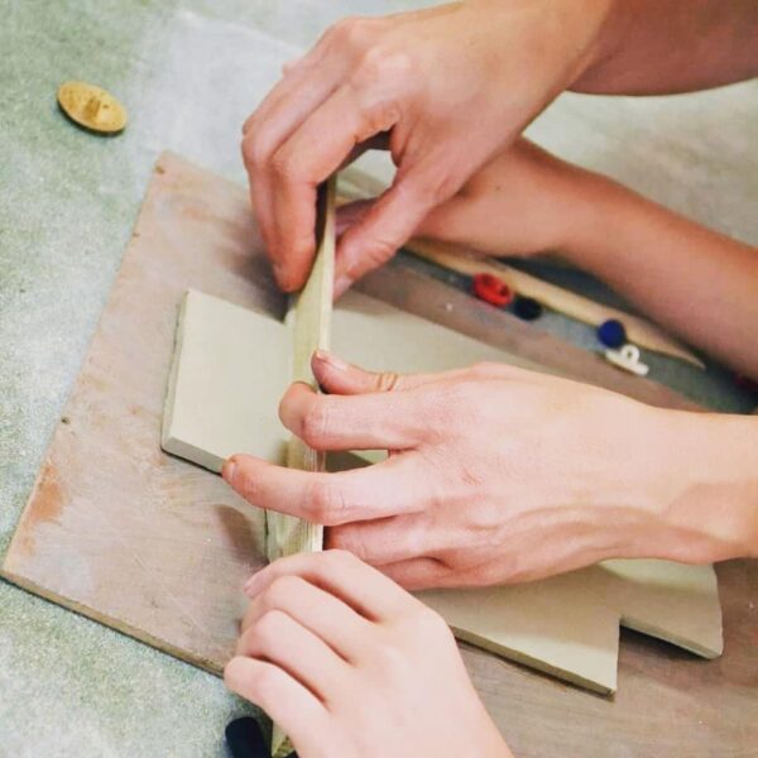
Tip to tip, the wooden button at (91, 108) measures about 0.033 metres.
